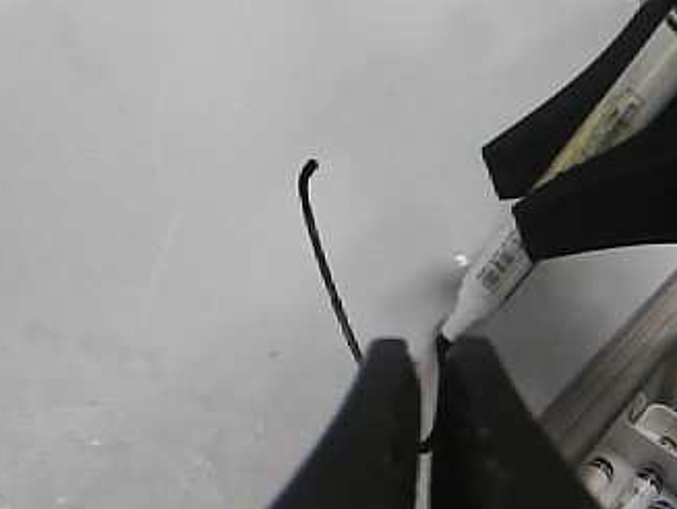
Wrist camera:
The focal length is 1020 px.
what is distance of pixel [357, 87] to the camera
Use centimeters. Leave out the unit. 34.1
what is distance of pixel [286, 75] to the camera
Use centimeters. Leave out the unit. 32.5
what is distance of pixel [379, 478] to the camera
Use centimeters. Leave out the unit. 8.4
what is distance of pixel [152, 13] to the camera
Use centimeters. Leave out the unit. 30.2
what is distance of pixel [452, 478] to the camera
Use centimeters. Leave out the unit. 9.5
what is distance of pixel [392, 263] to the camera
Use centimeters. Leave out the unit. 32.7
